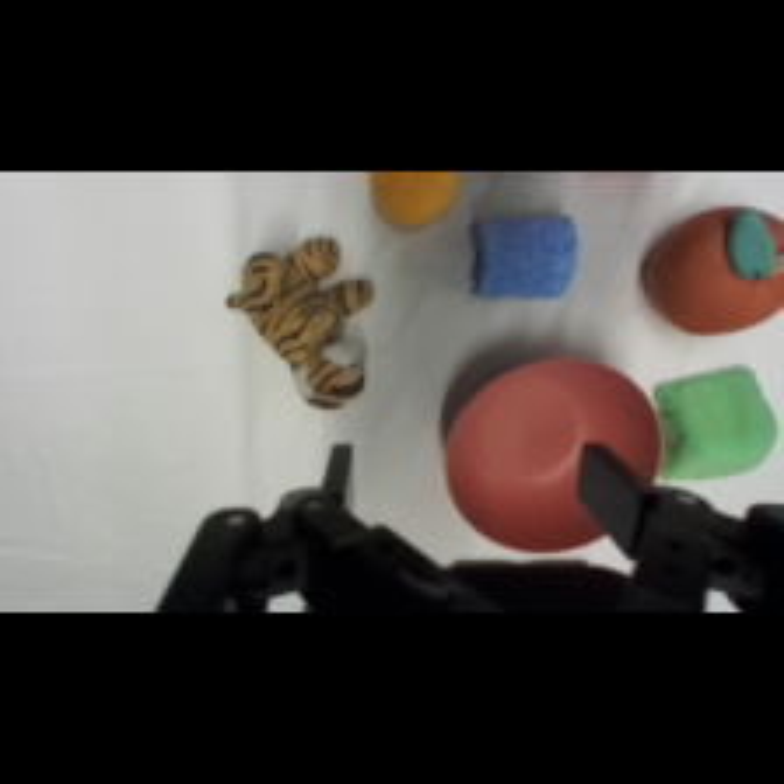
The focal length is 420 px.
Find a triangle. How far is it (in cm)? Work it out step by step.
Position in the image: (715, 425)
Endpoints: (711, 373), (721, 474)
Size in the image = sqrt((721 - 711)**2 + (474 - 373)**2) = 101 px
Physical size ~ 8.9 cm
Distance from the camera = focal length * physical size / size in the image = 420 * 8.9 / 101 = 37.0 cm
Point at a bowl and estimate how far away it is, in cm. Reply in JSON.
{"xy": [547, 453], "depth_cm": 41.1}
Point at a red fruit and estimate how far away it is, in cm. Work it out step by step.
Position in the image: (712, 271)
Endpoints: (712, 211), (712, 334)
Size in the image = 334 - 211 = 123 px
Physical size ~ 8.8 cm
Distance from the camera = focal length * physical size / size in the image = 420 * 8.8 / 123 = 30.0 cm
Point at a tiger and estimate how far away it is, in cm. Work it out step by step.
Position in the image: (306, 320)
Endpoints: (267, 254), (362, 371)
Size in the image = sqrt((362 - 267)**2 + (371 - 254)**2) = 151 px
Physical size ~ 11.2 cm
Distance from the camera = focal length * physical size / size in the image = 420 * 11.2 / 151 = 31.2 cm
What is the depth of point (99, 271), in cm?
36.8
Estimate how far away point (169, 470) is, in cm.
42.6
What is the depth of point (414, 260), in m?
0.362
